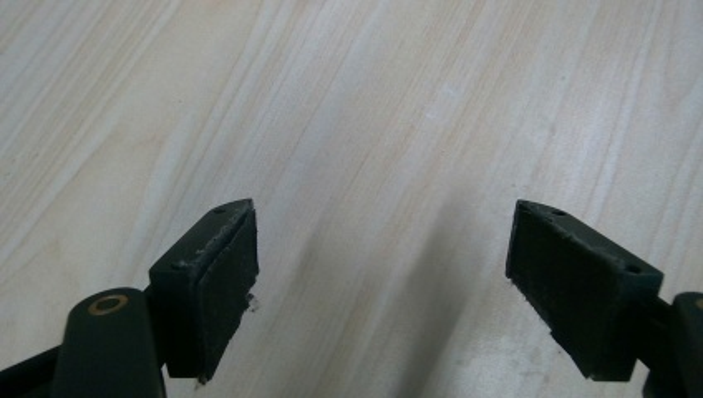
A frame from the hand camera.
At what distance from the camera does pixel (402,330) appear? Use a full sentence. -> Measured from the camera, pixel (402,330) is 12.1 centimetres away.
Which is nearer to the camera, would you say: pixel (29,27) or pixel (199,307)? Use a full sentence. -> For pixel (29,27) versus pixel (199,307), closer to the camera is pixel (199,307).
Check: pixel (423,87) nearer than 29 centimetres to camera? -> Yes.
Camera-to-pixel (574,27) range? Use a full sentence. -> In camera coordinates, pixel (574,27) has a depth of 14.0 centimetres.
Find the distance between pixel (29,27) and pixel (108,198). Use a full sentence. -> The vector from pixel (29,27) to pixel (108,198) has a length of 8.5 centimetres.
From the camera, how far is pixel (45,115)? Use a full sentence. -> Looking through the camera, pixel (45,115) is about 14.1 centimetres away.
